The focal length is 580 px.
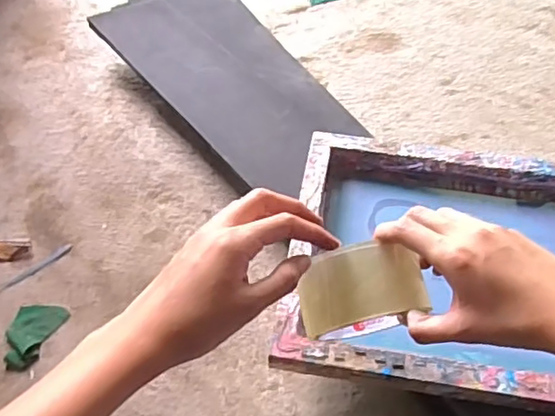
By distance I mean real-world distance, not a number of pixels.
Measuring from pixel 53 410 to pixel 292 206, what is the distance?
181mm

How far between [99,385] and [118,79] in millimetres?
867

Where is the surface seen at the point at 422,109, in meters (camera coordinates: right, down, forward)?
(0.257, -0.176, 1.011)

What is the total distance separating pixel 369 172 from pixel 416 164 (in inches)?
2.68

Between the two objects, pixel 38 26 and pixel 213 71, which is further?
pixel 38 26

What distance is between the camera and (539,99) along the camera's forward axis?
102.4cm

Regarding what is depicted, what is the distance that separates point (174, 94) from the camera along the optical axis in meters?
0.944

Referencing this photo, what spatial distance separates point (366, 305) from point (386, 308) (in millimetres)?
13

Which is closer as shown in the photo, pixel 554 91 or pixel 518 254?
pixel 518 254

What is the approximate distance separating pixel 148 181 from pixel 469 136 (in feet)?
1.769

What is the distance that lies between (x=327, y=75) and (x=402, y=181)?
324 mm

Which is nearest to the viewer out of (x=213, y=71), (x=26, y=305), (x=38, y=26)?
(x=26, y=305)

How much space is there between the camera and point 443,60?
1.095m

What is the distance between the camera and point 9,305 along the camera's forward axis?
31.52 inches

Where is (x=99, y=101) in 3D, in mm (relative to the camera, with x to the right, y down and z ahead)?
(-317, -192, 1042)

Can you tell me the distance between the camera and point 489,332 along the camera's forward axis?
0.331 m

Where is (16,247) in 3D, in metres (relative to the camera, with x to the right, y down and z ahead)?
(-0.372, 0.055, 0.847)

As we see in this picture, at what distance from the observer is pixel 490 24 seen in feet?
3.778

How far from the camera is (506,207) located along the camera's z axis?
2.679 ft

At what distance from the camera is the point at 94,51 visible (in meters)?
1.133

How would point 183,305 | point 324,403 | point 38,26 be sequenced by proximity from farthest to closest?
point 38,26 → point 324,403 → point 183,305

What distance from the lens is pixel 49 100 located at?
1.052 metres

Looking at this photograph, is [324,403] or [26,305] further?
[26,305]
